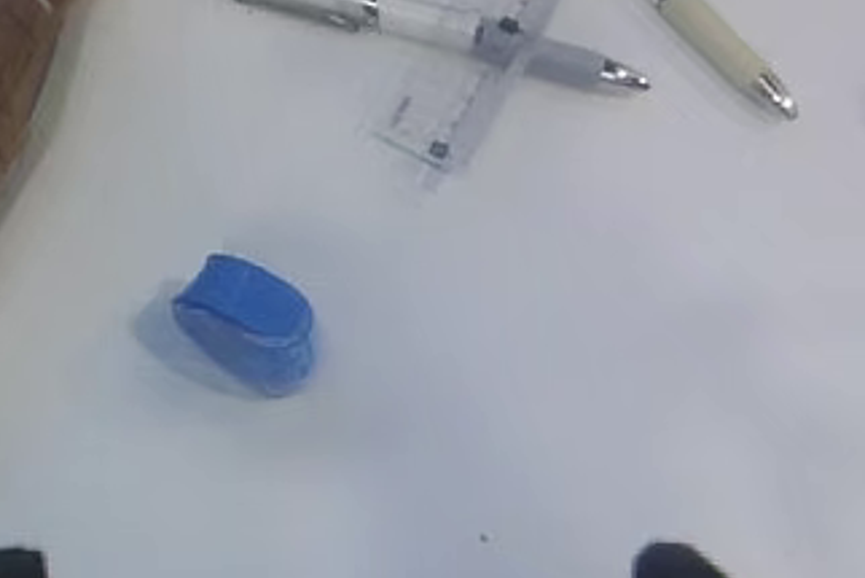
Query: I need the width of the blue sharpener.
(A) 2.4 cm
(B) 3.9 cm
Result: (B) 3.9 cm
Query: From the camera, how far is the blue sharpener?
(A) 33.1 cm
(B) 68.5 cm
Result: (A) 33.1 cm
